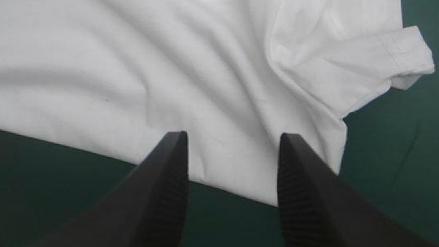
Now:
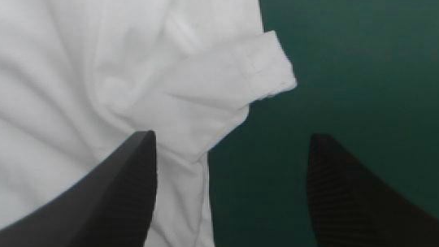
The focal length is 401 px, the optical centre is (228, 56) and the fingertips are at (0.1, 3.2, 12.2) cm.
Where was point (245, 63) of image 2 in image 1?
[391, 45]
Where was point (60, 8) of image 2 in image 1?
out of view
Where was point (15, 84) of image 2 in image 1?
[205, 46]
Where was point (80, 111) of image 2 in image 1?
[249, 70]
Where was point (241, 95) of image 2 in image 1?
[388, 68]
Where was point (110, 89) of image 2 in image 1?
[278, 53]
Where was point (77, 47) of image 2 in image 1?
[262, 18]
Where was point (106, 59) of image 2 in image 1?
[281, 29]
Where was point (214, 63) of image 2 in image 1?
[364, 43]
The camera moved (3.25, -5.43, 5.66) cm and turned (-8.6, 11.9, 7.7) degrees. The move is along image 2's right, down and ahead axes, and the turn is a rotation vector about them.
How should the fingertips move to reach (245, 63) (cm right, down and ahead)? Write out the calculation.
In image 1: (391, 45)
Lens distortion: small
Without the rotation = (391, 45) rotated by (8.6, -11.9, -7.7) degrees = (296, -29)
Parallax in y = -29 − 63 = -92 px
Pixels from centre = -29 − 56 = -85 px
Depth = (focal length × move down − pixels from centre × move ahead) ÷ parallax = (401 × (-5.43) − (-85) × 5.66) ÷ (-92) = (-2177.43 − (-481.1)) ÷ (-92) = -1696.33 ÷ (-92) = 18.4 cm
Right of the camera = (x − centre x) × depth ÷ focal length = (245 − 228) × 18.4 ÷ 401 = 0.8 cm
Down from the camera = (y − centre y) × depth ÷ focal length = (63 − 56) × 18.4 ÷ 401 = 0.3 cm
From the fingertips = (right, down, depth) − fingertips = (0.8, 0.3, 18.4) − (0.1, 3.2, 12.2) = (0.7, -2.9, 6.2) cm
Between the fingers? no
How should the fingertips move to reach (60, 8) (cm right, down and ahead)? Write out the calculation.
In image 1: out of view, so can't triangulate
Estimated depth ≈ 18.0 cm
Right of the camera = (x − centre x) × depth ÷ focal length = (60 − 228) × 18.0 ÷ 401 = -7.5 cm
Down from the camera = (y − centre y) × depth ÷ focal length = (8 − 56) × 18.0 ÷ 401 = -2.2 cm
From the fingertips = (right, down, depth) − fingertips = (-7.5, -2.2, 18.0) − (0.1, 3.2, 12.2) = (-7.6, -5.4, 5.8) cm
Between the fingers? no
